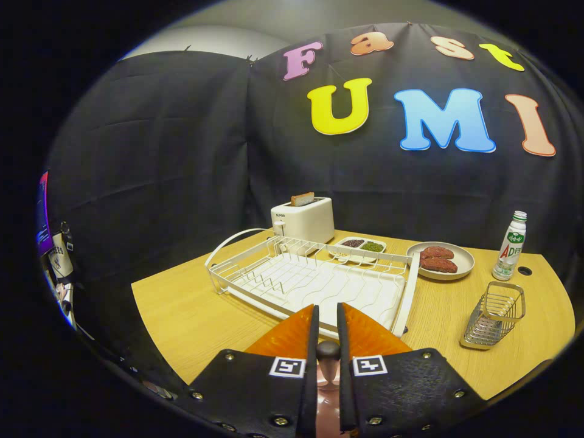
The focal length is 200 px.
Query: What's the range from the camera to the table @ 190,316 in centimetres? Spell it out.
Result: Thirty-three centimetres.
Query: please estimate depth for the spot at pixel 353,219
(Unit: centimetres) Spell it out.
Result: Seventy-eight centimetres.
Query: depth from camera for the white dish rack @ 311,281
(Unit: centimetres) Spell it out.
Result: Forty-three centimetres.
